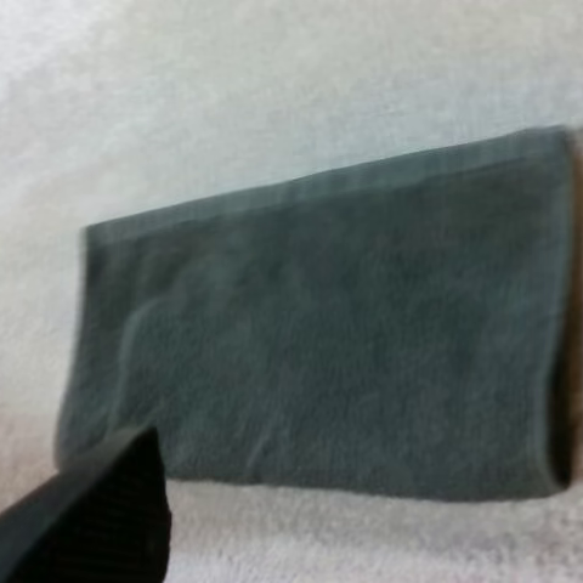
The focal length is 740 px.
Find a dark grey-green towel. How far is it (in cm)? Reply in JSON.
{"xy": [347, 328], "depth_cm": 33.7}
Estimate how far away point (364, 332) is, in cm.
33.2
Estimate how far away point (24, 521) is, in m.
0.08
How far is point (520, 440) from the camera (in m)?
0.28
